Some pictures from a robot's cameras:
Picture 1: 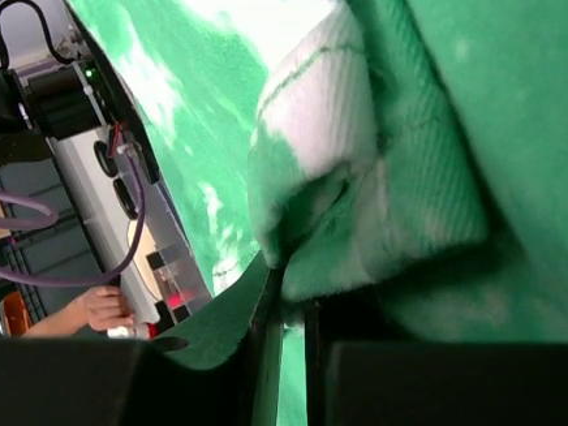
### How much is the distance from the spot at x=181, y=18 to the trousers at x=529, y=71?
10.2 cm

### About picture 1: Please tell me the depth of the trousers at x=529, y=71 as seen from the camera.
5.5 cm

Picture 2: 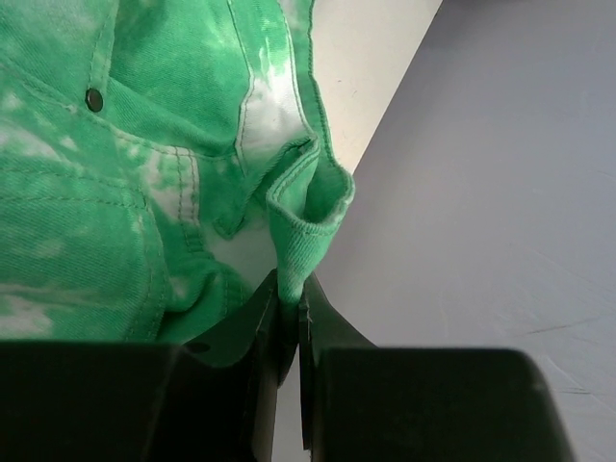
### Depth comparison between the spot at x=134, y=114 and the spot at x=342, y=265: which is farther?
the spot at x=342, y=265

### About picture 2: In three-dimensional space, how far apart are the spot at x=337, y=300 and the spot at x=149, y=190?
25.2 cm

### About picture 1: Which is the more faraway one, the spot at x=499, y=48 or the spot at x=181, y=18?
the spot at x=181, y=18

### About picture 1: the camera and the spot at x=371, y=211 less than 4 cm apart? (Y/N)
N

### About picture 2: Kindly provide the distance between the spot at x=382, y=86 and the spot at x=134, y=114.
25.1 cm

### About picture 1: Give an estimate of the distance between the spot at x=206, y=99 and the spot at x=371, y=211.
9.0 cm

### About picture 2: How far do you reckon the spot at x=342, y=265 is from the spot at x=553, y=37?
29.4 cm

